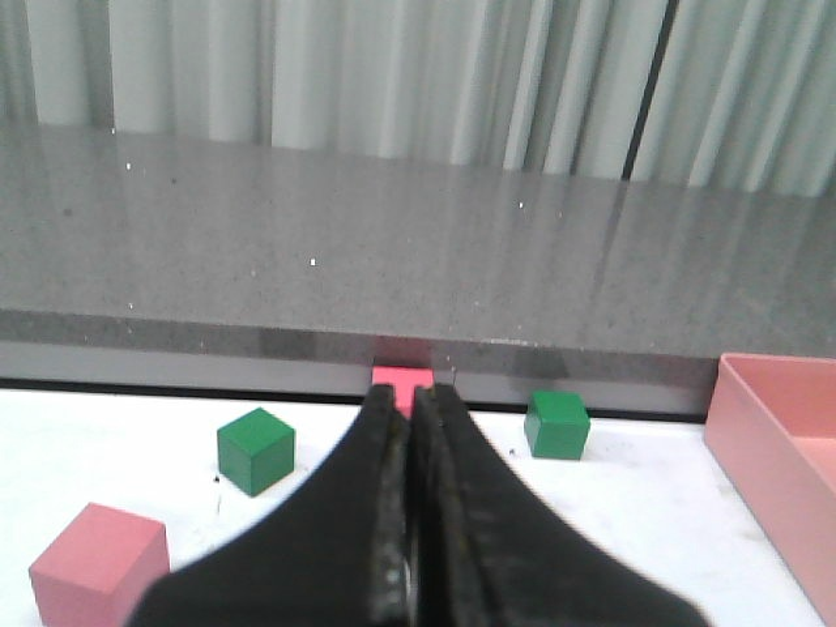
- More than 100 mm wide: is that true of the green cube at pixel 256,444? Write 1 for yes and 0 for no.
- 0
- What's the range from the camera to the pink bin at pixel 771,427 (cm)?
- 56.1 cm
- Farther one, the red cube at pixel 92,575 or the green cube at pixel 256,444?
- the green cube
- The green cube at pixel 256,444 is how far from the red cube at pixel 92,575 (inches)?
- 6.2 in
